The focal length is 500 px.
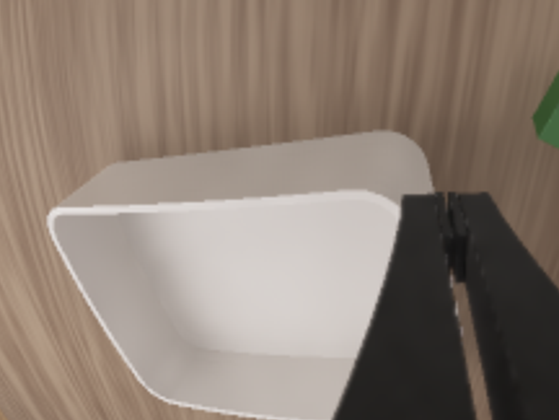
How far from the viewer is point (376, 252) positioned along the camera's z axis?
0.729 feet

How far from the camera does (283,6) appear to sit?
18.0 centimetres

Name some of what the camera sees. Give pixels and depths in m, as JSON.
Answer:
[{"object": "tray", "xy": [241, 273], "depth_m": 0.261}]

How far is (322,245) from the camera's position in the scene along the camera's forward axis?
0.231 m

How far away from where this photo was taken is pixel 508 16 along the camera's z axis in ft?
0.492

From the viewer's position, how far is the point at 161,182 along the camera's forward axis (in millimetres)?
212

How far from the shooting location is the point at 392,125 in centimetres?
18.9

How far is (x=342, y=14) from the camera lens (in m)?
0.173

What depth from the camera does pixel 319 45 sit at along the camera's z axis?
18.3cm
